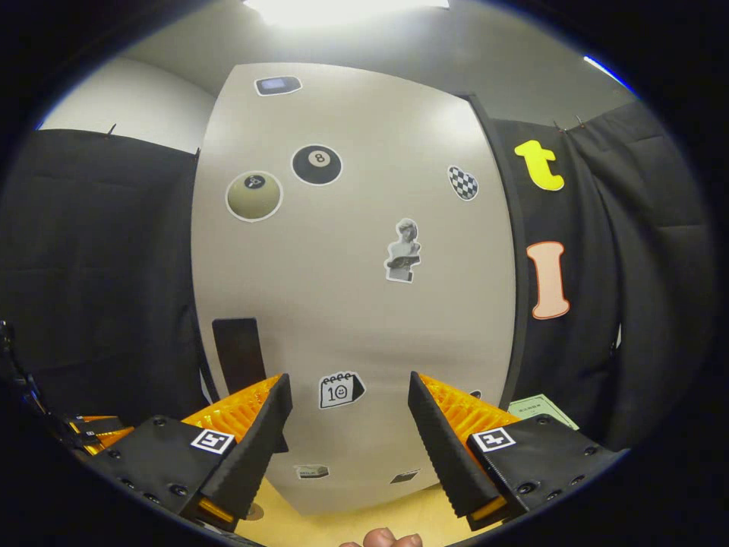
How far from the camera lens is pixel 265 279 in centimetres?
18.4

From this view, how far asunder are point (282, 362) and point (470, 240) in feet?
0.753

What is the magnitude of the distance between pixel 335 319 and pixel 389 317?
0.162 feet

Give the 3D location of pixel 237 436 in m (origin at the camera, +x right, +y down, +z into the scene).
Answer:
(-0.052, 0.078, 0.069)

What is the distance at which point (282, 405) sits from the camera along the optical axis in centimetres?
12.2

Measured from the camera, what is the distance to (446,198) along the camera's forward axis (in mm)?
237

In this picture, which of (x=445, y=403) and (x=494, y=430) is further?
(x=445, y=403)

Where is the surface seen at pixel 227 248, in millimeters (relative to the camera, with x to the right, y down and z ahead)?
(-111, -24, 174)

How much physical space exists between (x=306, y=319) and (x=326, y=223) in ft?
0.305

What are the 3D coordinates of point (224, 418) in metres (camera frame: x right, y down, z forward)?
(-0.064, 0.077, 0.080)

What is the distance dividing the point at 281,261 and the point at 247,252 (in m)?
0.029

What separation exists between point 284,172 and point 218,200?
6.4cm

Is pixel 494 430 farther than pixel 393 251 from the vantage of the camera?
No

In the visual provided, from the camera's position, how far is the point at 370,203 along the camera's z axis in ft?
0.700

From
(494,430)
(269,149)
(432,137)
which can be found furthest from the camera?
(432,137)

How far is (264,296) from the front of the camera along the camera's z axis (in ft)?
0.600

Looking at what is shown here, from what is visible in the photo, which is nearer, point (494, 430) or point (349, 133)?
point (494, 430)

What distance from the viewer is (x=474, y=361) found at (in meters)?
0.243

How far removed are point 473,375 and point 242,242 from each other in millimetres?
289

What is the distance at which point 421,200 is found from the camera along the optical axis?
0.749 feet

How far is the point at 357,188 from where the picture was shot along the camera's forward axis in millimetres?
210

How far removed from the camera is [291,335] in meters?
0.188

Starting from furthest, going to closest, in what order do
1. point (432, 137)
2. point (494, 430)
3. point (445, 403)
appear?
point (432, 137)
point (445, 403)
point (494, 430)
